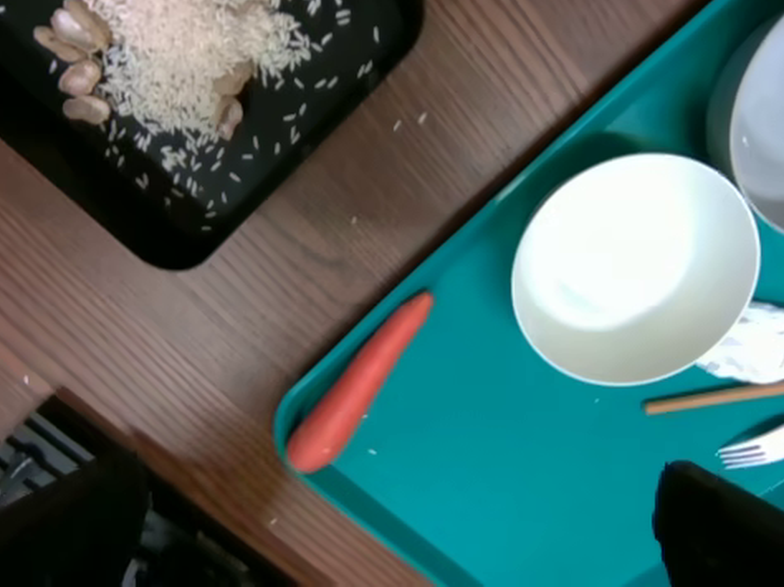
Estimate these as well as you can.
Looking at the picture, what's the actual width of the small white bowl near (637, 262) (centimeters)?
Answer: Roughly 11.8 centimeters
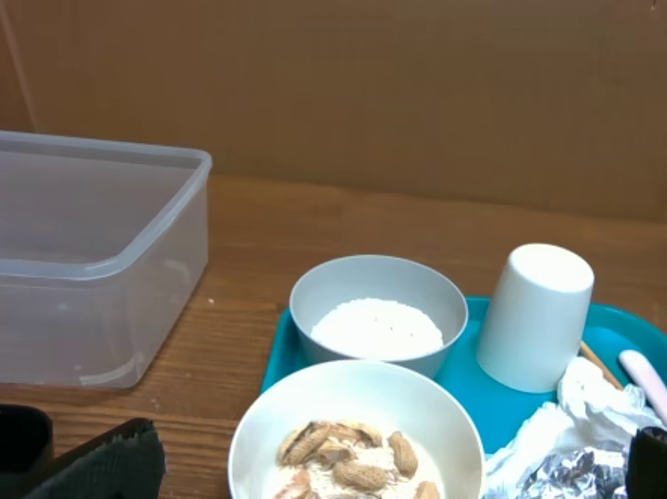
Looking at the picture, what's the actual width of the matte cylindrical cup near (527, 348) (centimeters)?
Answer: Roughly 6.2 centimeters
